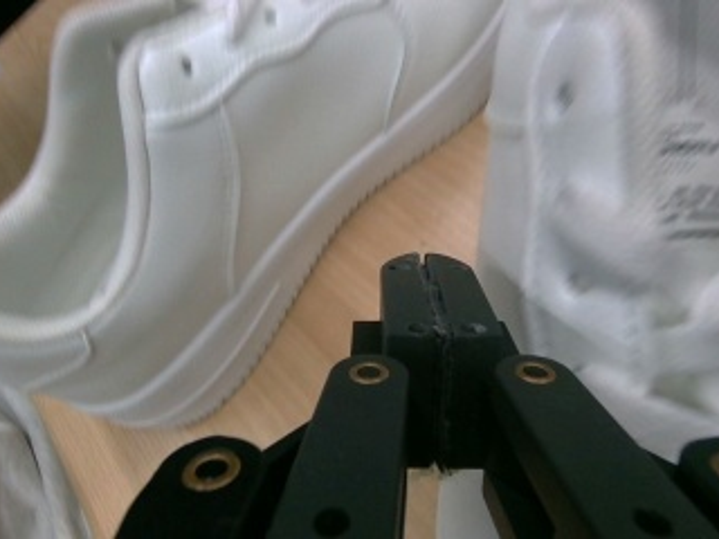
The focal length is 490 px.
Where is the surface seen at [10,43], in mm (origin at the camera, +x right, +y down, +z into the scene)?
(-277, -180, 400)

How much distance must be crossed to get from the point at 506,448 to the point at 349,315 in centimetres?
12.5

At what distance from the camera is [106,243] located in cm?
20.3

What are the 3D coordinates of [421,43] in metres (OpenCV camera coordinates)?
(0.022, -0.079, 0.170)

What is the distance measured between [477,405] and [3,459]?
9.56 inches

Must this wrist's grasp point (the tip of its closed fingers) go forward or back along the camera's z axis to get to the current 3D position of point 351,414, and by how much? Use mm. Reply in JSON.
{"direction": "back", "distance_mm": 49}

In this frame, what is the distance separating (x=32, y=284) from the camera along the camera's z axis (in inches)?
7.23

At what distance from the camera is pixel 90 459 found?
0.705 ft

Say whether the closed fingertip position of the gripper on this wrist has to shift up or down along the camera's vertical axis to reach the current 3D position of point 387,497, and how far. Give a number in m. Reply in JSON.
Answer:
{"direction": "down", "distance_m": 0.017}

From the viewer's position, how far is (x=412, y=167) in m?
0.209

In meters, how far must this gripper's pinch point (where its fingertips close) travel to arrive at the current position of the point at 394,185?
0.106

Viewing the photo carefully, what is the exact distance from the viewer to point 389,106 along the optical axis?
175 mm

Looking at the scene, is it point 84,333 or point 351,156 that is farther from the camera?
point 351,156

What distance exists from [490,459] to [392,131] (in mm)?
135

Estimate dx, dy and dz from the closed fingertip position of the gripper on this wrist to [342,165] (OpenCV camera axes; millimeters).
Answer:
(-20, -45, 68)

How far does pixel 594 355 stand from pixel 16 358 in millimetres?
159

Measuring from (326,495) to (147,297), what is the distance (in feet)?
0.373

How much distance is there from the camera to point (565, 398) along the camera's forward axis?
0.064 meters

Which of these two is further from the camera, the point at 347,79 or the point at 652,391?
the point at 347,79

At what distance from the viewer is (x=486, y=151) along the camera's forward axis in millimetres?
198

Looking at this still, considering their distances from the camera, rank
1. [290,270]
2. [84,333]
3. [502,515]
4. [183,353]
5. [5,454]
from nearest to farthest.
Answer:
[502,515] < [84,333] < [183,353] < [290,270] < [5,454]

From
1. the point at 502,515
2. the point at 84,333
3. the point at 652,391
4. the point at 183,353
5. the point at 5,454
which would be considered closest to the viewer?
the point at 502,515

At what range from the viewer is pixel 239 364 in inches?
7.53

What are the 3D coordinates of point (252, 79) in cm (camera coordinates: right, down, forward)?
(-3.0, -5.4, 13.9)

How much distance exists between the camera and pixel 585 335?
134 millimetres

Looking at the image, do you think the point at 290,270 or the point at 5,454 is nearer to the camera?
the point at 290,270

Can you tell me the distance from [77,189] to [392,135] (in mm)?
119
